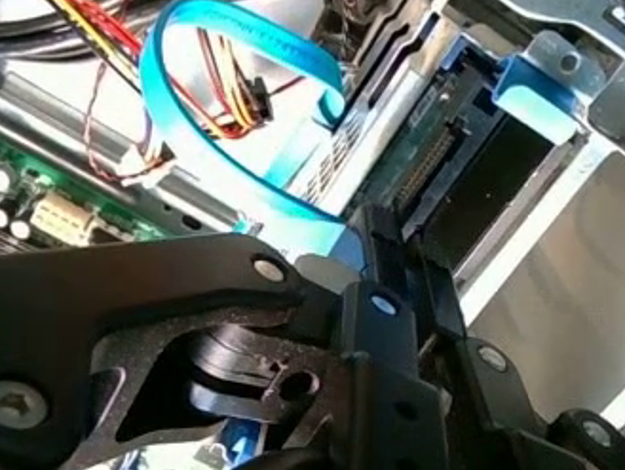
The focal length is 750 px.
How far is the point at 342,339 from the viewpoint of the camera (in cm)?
10.8

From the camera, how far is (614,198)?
257 mm

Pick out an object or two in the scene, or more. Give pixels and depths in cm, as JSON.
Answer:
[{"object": "disk", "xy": [432, 149], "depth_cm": 16.3}]

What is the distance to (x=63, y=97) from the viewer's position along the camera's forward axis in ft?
1.017

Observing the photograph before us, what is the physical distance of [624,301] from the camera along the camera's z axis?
0.219 metres

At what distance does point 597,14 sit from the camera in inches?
5.31

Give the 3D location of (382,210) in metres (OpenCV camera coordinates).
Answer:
(0.015, -0.005, 0.161)

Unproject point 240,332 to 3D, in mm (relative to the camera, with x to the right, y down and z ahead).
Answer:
(-10, 14, 107)

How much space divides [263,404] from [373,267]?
3.6 cm

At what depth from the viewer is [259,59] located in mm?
292

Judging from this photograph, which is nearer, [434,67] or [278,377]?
[278,377]

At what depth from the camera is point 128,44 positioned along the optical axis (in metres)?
0.228

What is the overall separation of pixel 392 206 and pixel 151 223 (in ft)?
0.577

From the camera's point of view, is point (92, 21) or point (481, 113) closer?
point (481, 113)

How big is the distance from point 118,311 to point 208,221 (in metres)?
0.237

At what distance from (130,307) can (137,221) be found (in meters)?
0.232

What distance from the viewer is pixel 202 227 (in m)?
0.328

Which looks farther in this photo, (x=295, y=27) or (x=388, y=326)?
(x=295, y=27)
